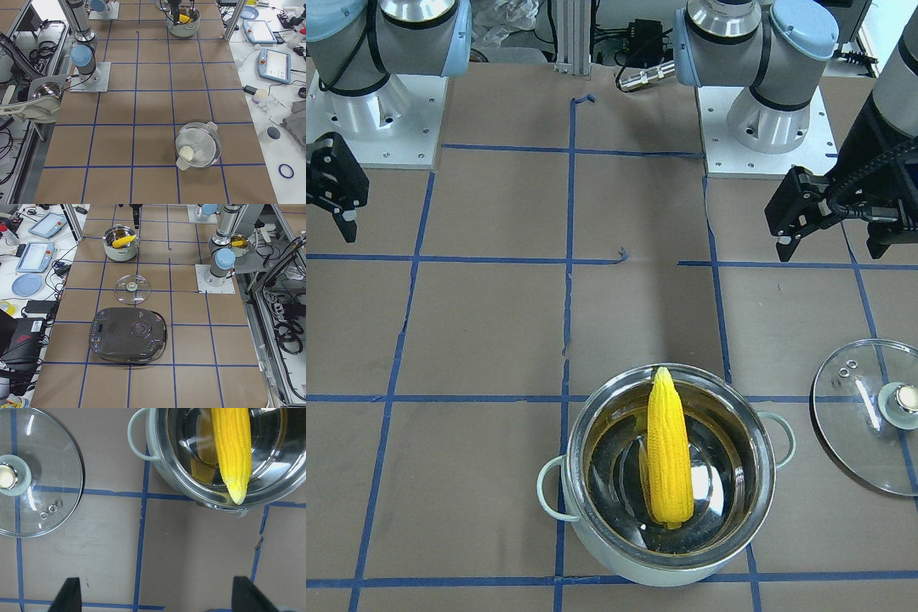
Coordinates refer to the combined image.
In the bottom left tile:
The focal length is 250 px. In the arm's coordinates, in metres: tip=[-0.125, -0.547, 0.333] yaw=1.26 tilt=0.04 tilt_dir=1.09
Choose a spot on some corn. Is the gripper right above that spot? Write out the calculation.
Corn: pixel (230, 437)
Going straight down, the gripper lands at: (140, 506)
Offset right in the picture ≈ 0.121 m
Offset up in the picture ≈ 0.111 m
Picture right, in the arm's axes = (cos(yaw), sin(yaw)) = (cos(1.26), sin(1.26)) = (0.306, 0.952)
Picture up, in the arm's axes = (-sin(yaw), cos(yaw)) = (-0.952, 0.306)
Move = offset right · picture right + offset up · picture up = 0.121 · (0.306, 0.952) + 0.111 · (-0.952, 0.306) = (-0.069, 0.149) m
Goal = tip + move = (-0.125, -0.547) + (-0.069, 0.149) = (-0.194, -0.398) m
Distance to move = √((-0.069)² + 0.149²) = 0.164 m
Lined up (within 0.02 m)? 0.164 ≥ 0.02, so no
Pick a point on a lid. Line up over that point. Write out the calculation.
Lid: pixel (20, 469)
Going straight down, the gripper lands at: (140, 506)
Offset right in the picture ≈ -0.200 m
Offset up in the picture ≈ 0.071 m
Picture right, in the arm's axes = (cos(yaw), sin(yaw)) = (cos(1.26), sin(1.26)) = (0.306, 0.952)
Picture up, in the arm's axes = (-sin(yaw), cos(yaw)) = (-0.952, 0.306)
Move = offset right · picture right + offset up · picture up = -0.200 · (0.306, 0.952) + 0.071 · (-0.952, 0.306) = (-0.129, -0.169) m
Goal = tip + move = (-0.125, -0.547) + (-0.129, -0.169) = (-0.254, -0.716) m
Distance to move = √((-0.129)² + (-0.169)²) = 0.213 m
Lined up already (within 0.02 m)? 0.213 ≥ 0.02, so no
